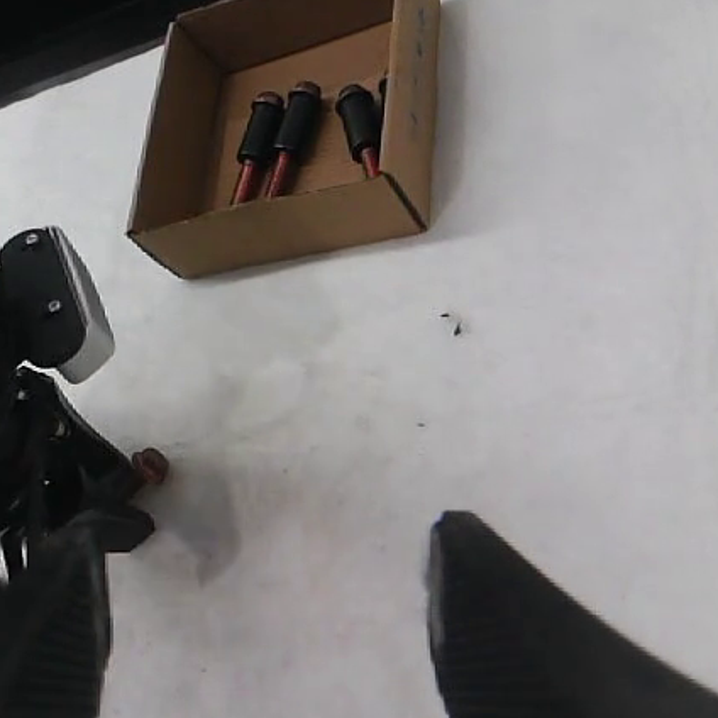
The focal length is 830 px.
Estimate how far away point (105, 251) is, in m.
0.530
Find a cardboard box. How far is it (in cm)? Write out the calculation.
Pixel: (337, 27)
Edge pixels: (151, 122), (434, 122)
Size in the image = 434 - 151 = 283 px
Actual size ≈ 15.7 cm
Depth = focal length * actual size / size in the image = 830 * 15.7 / 283 = 46.0 cm
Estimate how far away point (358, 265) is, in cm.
42.2
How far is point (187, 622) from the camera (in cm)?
38.6
